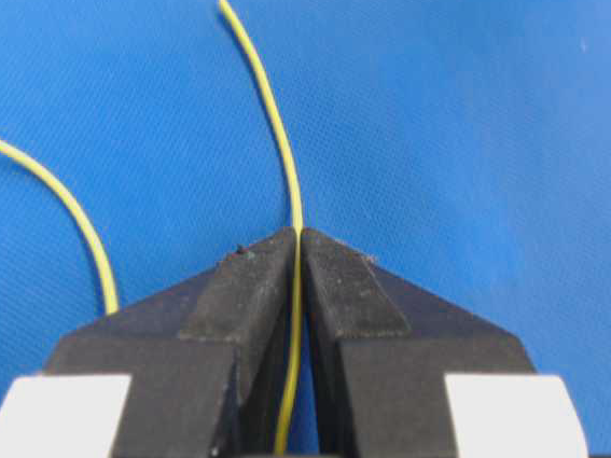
Find the real distance, not the image one, between the spot at (160,7) and the spot at (141,86). ~0.021 metres
Give the pixel coordinates of any thin yellow solder. Write none for anything that's not in the picture. (275,129)
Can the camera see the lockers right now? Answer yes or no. no
